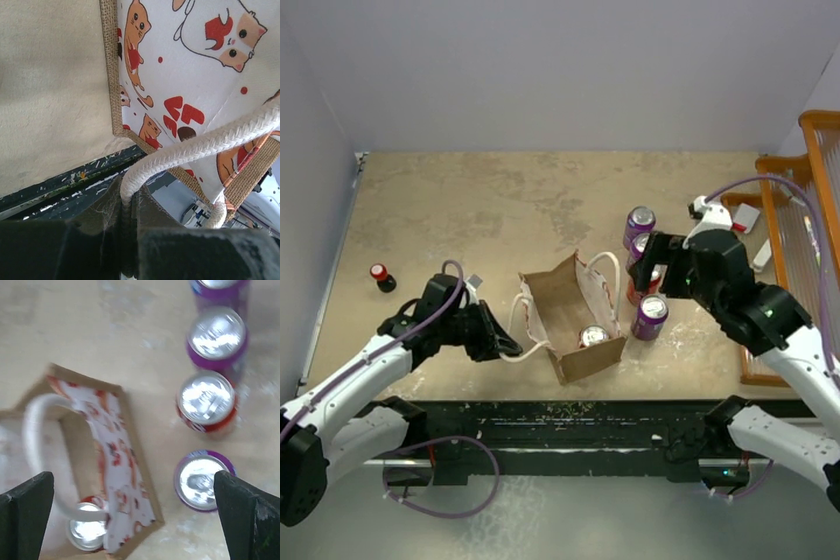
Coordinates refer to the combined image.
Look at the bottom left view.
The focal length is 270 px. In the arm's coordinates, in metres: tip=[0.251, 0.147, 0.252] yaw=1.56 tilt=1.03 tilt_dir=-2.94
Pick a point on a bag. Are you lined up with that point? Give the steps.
Bag: at (118, 452)
Spot straight below the gripper: (179, 475)
Error right in the image ≈ -0.073 m
Error up in the image ≈ 0.028 m
Image right, in the arm's axes = (cos(yaw), sin(yaw)) = (cos(1.56), sin(1.56)) = (0.011, 1.000)
Image up, in the arm's axes = (-sin(yaw), cos(yaw)) = (-1.000, 0.011)
Move = error right * image right + error up * image up = -0.073 * (0.011, 1.000) + 0.028 * (-1.000, 0.011) = (-0.029, -0.073) m
Target = tip + move = (0.251, 0.147) + (-0.029, -0.073) = (0.222, 0.074) m
Length of the move = sqrt((-0.029)^2 + (-0.073)^2) = 0.079 m
Lined up (within 0.02 m)? 0.079 >= 0.02, so no
